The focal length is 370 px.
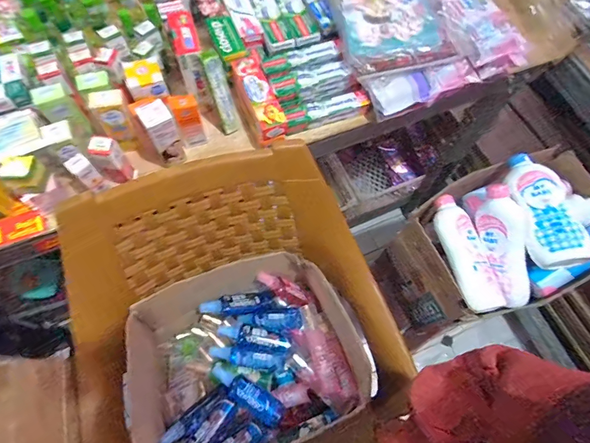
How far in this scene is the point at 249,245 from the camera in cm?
75.0

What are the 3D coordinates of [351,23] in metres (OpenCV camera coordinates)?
(0.102, -0.355, 0.657)

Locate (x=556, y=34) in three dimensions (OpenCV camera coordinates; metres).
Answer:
(0.563, -0.402, 0.787)

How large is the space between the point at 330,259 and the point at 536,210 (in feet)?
1.24

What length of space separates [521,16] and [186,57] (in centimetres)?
76.5

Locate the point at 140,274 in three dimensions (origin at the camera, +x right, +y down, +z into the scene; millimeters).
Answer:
(-292, 100, 691)

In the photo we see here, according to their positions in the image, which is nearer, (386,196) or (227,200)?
(227,200)

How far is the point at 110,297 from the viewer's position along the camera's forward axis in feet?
2.14

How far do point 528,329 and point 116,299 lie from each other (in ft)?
4.09

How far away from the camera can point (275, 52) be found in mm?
667

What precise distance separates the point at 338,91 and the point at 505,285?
1.500 ft

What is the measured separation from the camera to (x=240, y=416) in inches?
25.19

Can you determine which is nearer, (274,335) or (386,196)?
(274,335)

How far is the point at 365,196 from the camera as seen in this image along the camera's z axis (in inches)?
52.39

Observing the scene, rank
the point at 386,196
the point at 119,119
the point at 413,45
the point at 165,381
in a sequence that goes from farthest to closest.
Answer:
the point at 386,196, the point at 165,381, the point at 413,45, the point at 119,119

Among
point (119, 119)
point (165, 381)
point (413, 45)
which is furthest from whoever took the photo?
point (165, 381)

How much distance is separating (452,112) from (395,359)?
0.83m

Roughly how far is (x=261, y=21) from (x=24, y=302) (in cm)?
99.5

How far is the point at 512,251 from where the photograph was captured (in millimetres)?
639

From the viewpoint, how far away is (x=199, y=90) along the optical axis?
2.031 ft

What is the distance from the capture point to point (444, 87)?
0.66m

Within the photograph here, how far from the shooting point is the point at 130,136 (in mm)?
599

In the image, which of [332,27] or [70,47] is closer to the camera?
[70,47]
